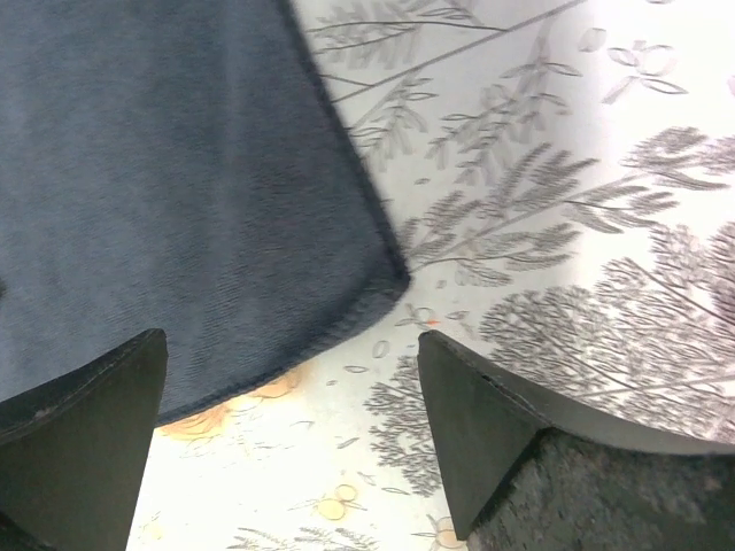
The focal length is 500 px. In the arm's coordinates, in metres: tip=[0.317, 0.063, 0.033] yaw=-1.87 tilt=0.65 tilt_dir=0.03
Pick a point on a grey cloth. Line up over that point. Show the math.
Grey cloth: at (87, 149)
Spot straight below the gripper: (313, 305)
Offset right in the image: about -0.088 m
Offset up in the image: about 0.054 m
Image right, in the arm's axes = (cos(yaw), sin(yaw)) = (cos(-1.87), sin(-1.87)) = (-0.295, -0.956)
Image up, in the arm's axes = (-sin(yaw), cos(yaw)) = (0.956, -0.295)
Move = offset right * image right + offset up * image up = -0.088 * (-0.295, -0.956) + 0.054 * (0.956, -0.295) = (0.078, 0.068) m
New position = tip + move = (0.317, 0.063) + (0.078, 0.068) = (0.395, 0.131) m
Distance to move = sqrt(0.078^2 + 0.068^2) = 0.103 m
Lined up before moving (within 0.02 m)? 0.103 >= 0.02, so no
